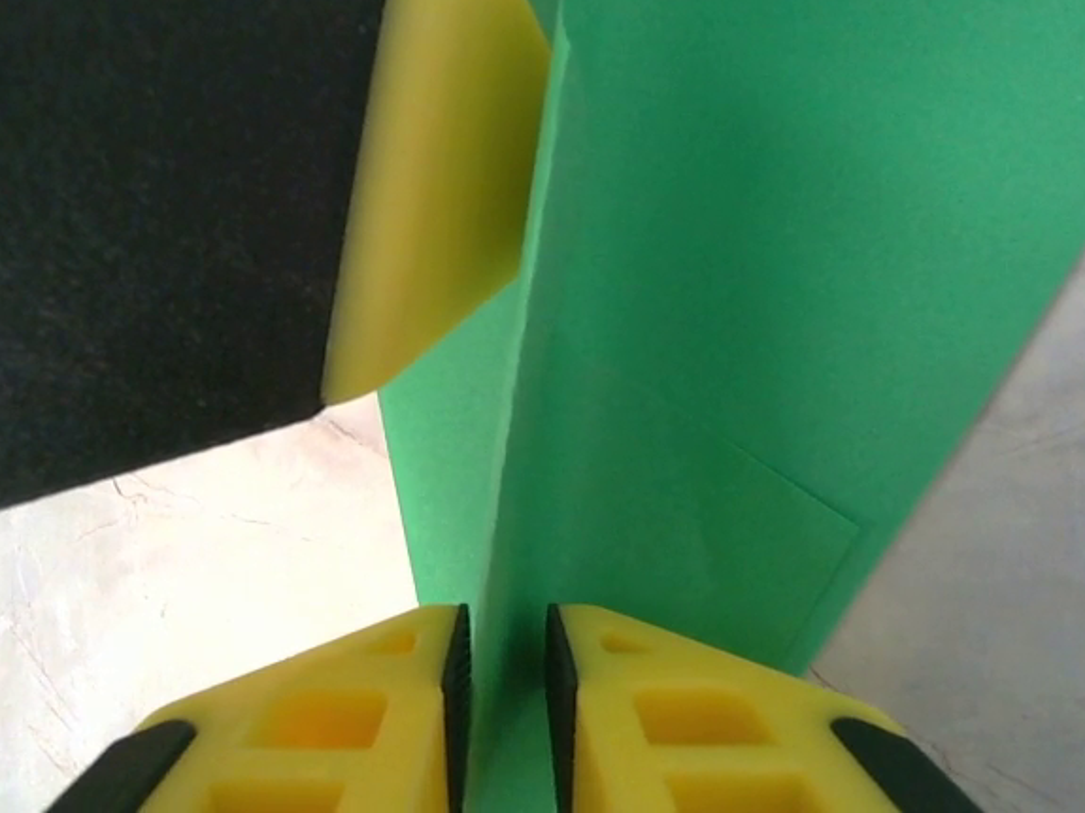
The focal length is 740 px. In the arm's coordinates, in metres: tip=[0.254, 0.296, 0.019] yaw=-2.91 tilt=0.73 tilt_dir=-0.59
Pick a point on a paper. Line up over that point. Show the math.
Paper: pixel (791, 249)
Where the gripper would land: (537, 627)
Offset right in the picture: about 0.034 m
Offset up in the picture: about 0.047 m
Picture right, in the arm's axes = (cos(yaw), sin(yaw)) = (cos(-2.91), sin(-2.91)) = (-0.973, -0.230)
Picture up, in the arm's axes = (-sin(yaw), cos(yaw)) = (0.230, -0.973)
Move = offset right * picture right + offset up * picture up = 0.034 * (-0.973, -0.230) + 0.047 * (0.230, -0.973) = (-0.022, -0.054) m
New position = tip + move = (0.254, 0.296) + (-0.022, -0.054) = (0.232, 0.242) m
Distance to move = sqrt((-0.022)^2 + (-0.054)^2) = 0.058 m
Already lined up (within 0.02 m)? 0.058 >= 0.02, so no
